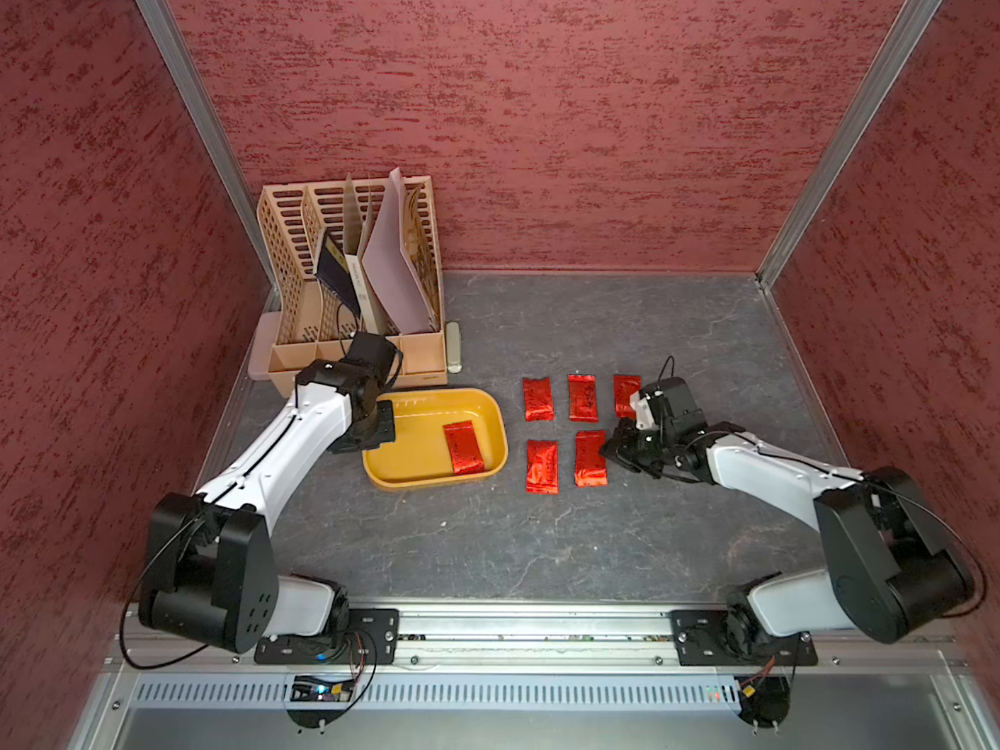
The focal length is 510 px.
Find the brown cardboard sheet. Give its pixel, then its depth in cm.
(351, 209), 101.3 cm
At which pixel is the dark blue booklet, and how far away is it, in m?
(331, 271), 0.999 m
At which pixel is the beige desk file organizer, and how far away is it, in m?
(350, 260), 0.841 m
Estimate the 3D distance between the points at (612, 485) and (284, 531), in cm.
56.7
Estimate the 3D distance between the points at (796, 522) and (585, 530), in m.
0.362
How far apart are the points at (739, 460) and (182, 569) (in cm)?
58.4
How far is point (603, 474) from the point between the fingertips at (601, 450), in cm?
4.3
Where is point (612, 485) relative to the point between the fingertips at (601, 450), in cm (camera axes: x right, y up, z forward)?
2.0, -6.1, -0.2
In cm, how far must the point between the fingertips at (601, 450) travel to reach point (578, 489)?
7.9
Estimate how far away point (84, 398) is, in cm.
69.2
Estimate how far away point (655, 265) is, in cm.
125.7
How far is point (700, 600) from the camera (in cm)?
80.1
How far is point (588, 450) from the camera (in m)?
0.928
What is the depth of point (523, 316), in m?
1.159
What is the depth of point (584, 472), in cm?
89.8
